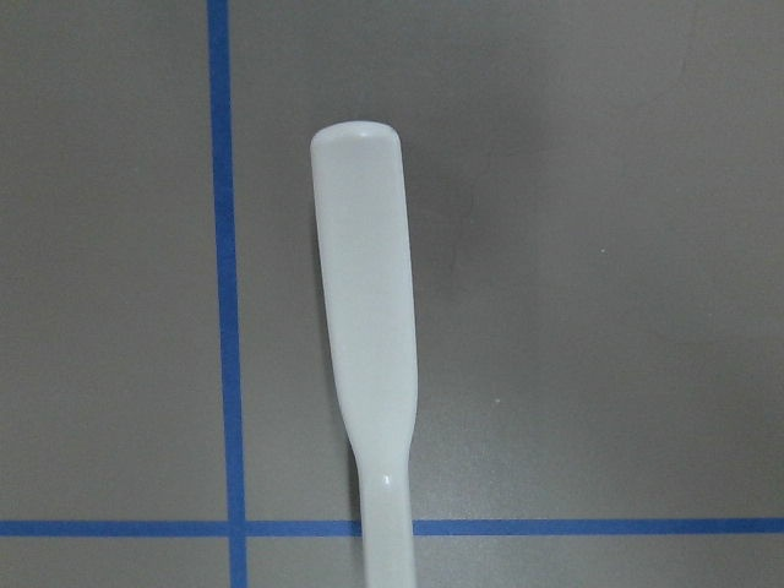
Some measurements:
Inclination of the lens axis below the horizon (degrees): 80
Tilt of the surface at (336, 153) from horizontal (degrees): 1
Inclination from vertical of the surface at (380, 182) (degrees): 70
